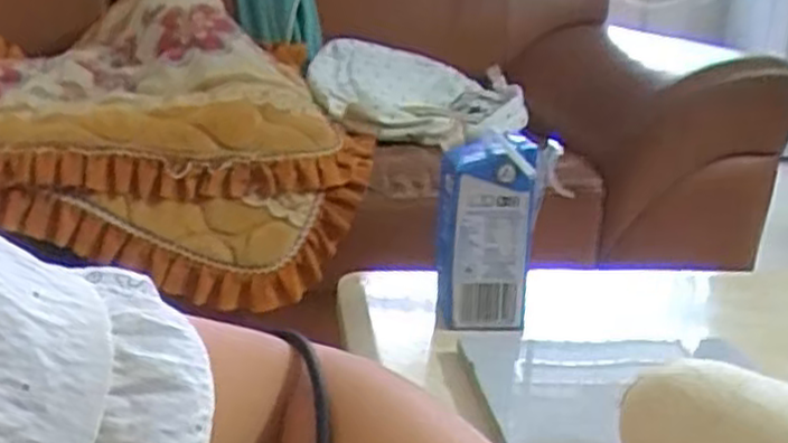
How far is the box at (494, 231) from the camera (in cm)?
48.1
